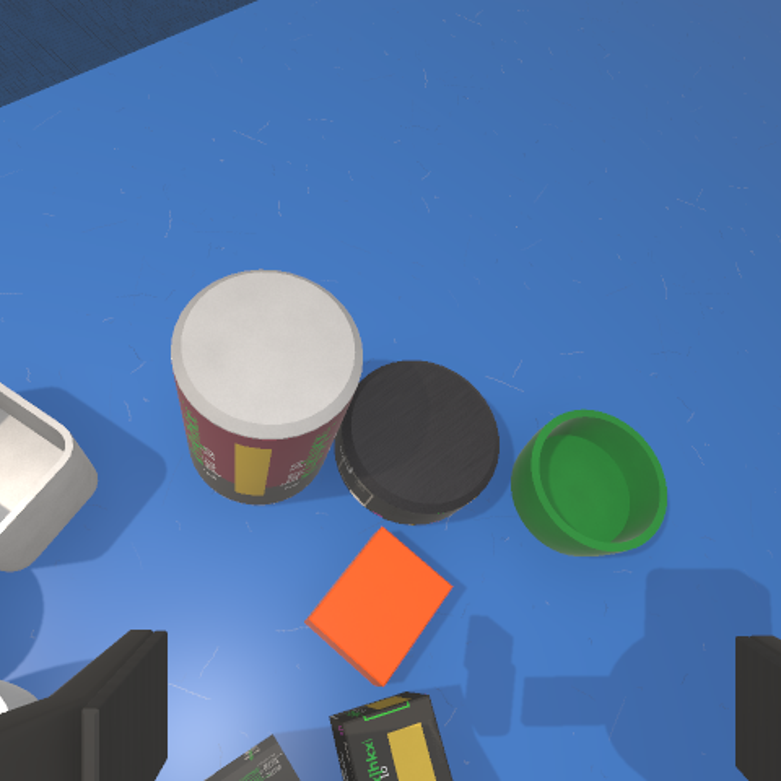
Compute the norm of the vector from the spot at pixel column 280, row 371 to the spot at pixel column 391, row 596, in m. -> 0.129
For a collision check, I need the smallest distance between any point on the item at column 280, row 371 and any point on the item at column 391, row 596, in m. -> 0.043
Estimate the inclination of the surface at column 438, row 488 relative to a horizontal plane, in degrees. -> 0
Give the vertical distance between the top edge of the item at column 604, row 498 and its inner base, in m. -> 0.025
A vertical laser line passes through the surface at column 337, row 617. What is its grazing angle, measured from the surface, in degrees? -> 90
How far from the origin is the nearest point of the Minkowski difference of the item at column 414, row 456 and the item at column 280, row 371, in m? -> 0.003
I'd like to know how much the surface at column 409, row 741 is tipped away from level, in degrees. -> 0
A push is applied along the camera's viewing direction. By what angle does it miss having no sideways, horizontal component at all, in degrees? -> 28
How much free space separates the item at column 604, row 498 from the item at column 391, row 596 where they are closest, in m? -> 0.060
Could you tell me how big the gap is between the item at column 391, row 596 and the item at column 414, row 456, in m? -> 0.009
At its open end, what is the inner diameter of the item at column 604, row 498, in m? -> 0.069
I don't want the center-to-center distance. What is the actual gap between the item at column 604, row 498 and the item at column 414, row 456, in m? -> 0.017
